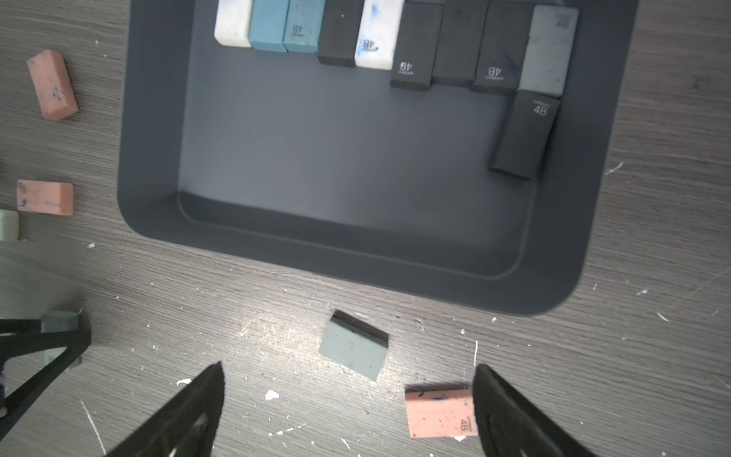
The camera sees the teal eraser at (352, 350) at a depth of 17.8 centimetres.
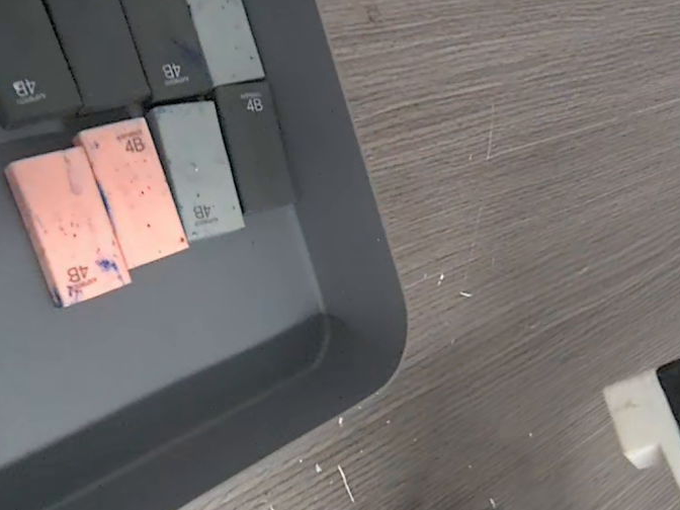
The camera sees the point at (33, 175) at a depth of 20.7 centimetres.
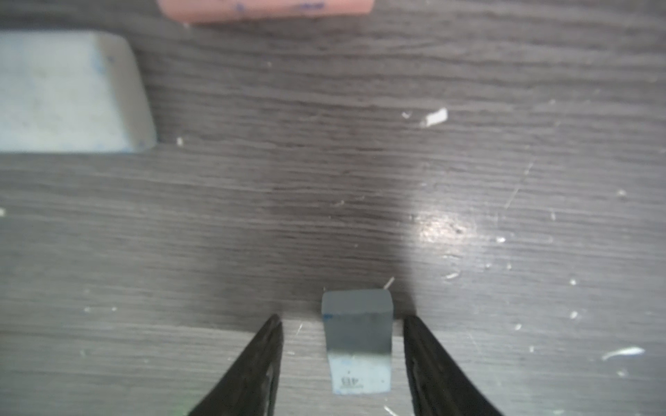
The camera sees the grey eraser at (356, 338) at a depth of 8.3 centimetres.
